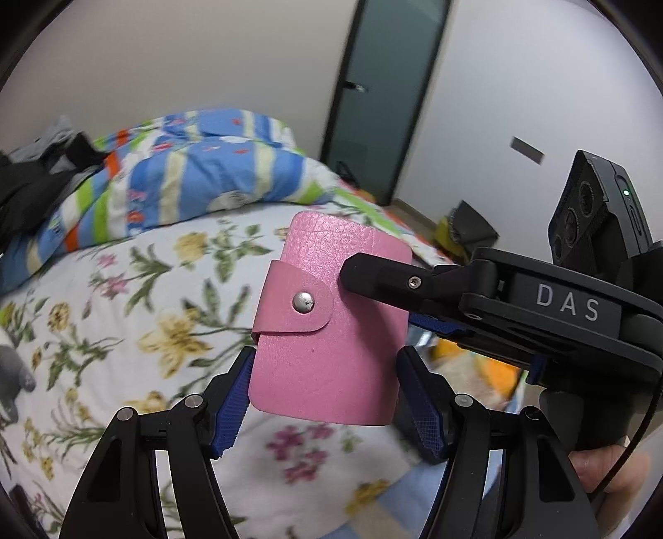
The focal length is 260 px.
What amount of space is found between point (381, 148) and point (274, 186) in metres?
1.403

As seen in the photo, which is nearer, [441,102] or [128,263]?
[128,263]

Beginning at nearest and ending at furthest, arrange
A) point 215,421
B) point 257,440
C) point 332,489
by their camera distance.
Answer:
point 215,421 < point 332,489 < point 257,440

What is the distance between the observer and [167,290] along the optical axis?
412 millimetres

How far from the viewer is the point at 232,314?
41.0cm

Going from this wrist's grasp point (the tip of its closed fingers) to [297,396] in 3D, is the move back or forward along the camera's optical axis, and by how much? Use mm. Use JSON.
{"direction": "back", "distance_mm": 28}

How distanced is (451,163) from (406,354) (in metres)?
2.044

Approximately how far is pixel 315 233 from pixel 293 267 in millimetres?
22

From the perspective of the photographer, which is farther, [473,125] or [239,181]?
[473,125]

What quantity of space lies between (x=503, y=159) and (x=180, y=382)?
203.2cm

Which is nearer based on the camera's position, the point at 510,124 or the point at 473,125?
the point at 510,124

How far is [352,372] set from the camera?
0.364ft

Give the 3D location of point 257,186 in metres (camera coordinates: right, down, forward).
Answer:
(-0.185, -0.248, 0.605)

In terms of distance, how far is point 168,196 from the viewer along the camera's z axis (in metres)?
0.509

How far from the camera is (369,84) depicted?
1.238 m

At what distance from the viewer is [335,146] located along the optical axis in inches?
57.84

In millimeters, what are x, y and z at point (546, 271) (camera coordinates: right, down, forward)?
(55, -3, 48)

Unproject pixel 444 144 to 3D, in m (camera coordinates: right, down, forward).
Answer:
(0.902, -1.089, 1.641)

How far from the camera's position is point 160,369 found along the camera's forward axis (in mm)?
306

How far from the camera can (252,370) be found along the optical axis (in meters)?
0.102

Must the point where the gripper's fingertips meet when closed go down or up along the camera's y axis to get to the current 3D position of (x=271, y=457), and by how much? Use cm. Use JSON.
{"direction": "down", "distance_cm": 18.3}

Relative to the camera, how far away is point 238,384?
0.290 feet

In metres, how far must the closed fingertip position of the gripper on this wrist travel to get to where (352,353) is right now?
0.020

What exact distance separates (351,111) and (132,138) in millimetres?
1253

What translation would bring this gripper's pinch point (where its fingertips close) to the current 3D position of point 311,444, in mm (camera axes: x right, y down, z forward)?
(-23, 173, 152)

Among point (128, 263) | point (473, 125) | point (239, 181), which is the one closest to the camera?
point (128, 263)

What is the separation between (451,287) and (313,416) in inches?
3.08
